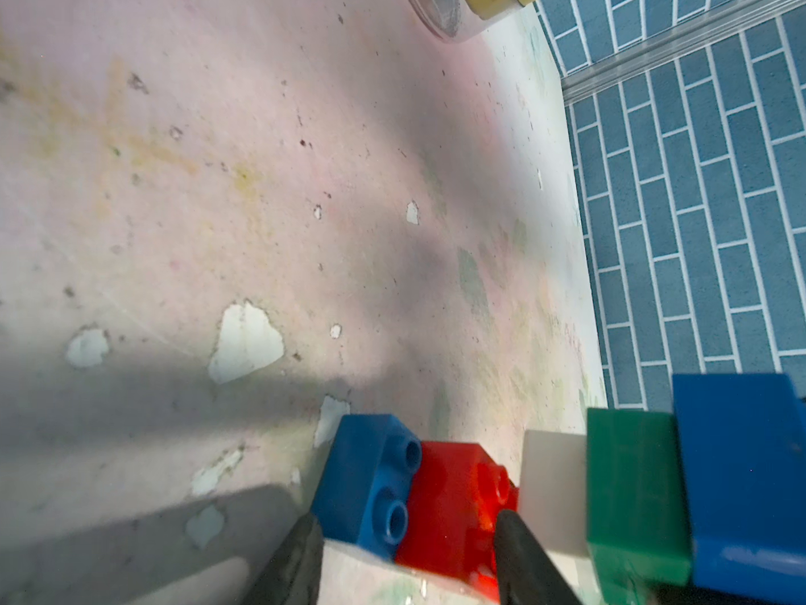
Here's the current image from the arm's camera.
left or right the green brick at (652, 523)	right
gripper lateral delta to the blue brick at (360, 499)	1 cm to the left
